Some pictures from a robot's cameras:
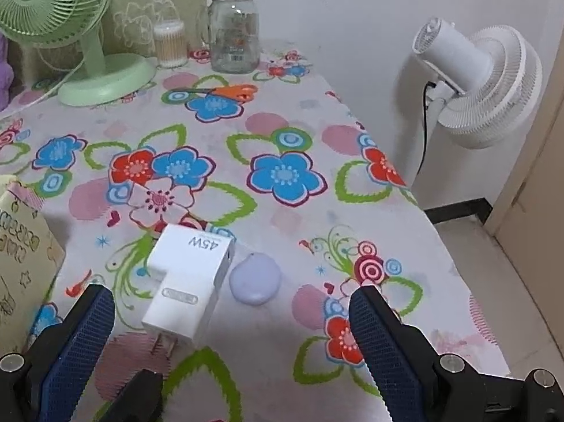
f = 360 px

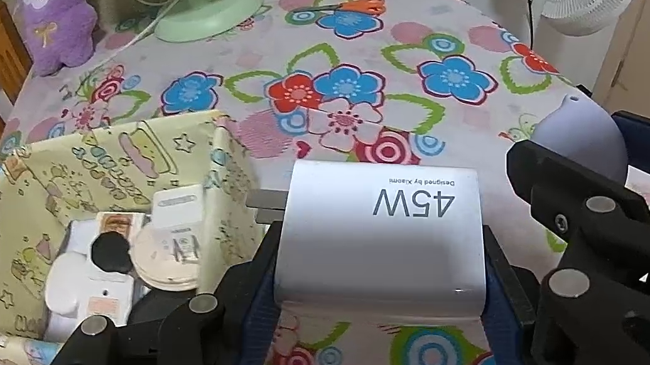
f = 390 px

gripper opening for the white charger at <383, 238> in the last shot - 0.055 meters.
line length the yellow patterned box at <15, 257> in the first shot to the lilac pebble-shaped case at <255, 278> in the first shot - 0.182 meters.
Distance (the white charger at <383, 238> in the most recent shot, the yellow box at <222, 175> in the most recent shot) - 0.124 meters.
